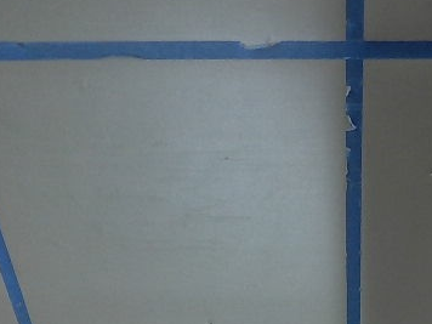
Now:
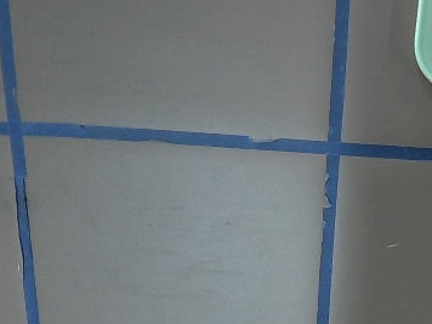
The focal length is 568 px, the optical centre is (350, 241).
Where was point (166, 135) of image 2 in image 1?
[132, 48]
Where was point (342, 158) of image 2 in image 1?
[367, 63]
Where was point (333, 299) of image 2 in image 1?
[364, 242]
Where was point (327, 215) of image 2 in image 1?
[350, 140]
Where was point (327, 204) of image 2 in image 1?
[350, 126]
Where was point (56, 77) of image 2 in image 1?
out of view
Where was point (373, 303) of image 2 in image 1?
[414, 245]
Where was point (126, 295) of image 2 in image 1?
[115, 251]
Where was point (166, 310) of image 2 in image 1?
[165, 265]
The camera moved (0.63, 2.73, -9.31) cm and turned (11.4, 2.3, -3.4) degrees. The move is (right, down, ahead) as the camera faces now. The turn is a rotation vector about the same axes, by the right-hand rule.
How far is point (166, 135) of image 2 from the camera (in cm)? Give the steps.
Same point in image 1: (132, 48)
Lens distortion: small
Without the rotation = (132, 48) rotated by (-11.4, -2.3, 3.4) degrees = (125, 153)
Parallax in x = 125 − 166 = -41 px
Pixels from centre = 125 − 350 = -225 px
Depth = (focal length × move right − pixels from centre × move ahead) ÷ parallax = (568 × 0.63 − (-225) × (-9.31)) ÷ (-41) = (357.84 − 2094.75) ÷ (-41) = -1736.91 ÷ (-41) = 42.4 cm
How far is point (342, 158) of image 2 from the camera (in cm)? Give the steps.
Same point in image 1: (367, 63)
Lens distortion: small
Without the rotation = (367, 63) rotated by (-11.4, -2.3, 3.4) degrees = (351, 182)
Parallax in y = 182 − 158 = 24 px
Pixels from centre = 182 − 241 = -59 px
Depth = (focal length × move down − pixels from centre × move ahead) ÷ parallax = (568 × 2.73 − (-59) × (-9.31)) ÷ 24 = (1550.64 − 549.29) ÷ 24 = 1001.35 ÷ 24 = 41.7 cm
